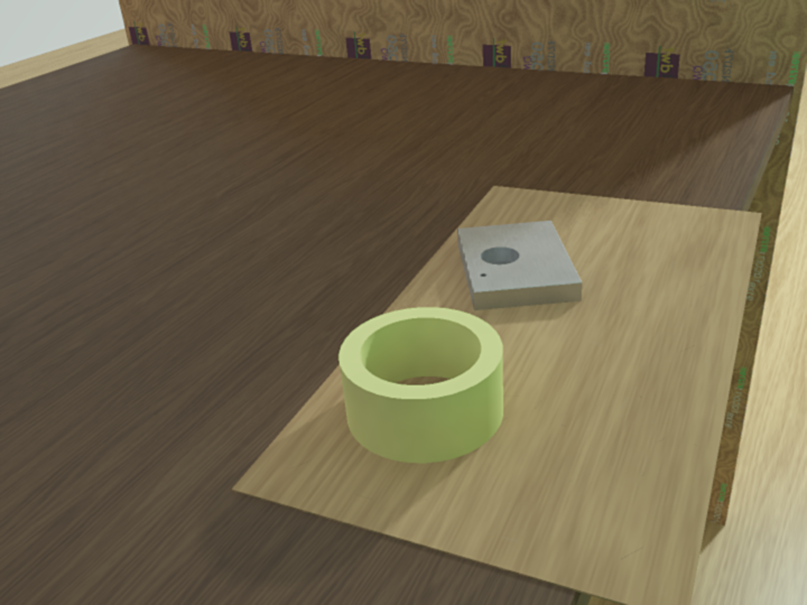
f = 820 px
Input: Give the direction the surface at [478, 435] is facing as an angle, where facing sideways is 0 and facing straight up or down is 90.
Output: about 0°
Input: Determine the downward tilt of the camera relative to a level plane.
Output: about 30°
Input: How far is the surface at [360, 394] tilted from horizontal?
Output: about 90°
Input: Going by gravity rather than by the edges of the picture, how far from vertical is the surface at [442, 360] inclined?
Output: about 0°
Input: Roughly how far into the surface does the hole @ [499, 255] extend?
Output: about 0.5 inches
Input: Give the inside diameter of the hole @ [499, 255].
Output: about 1.3 inches
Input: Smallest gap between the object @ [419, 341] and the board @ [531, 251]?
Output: about 3.1 inches
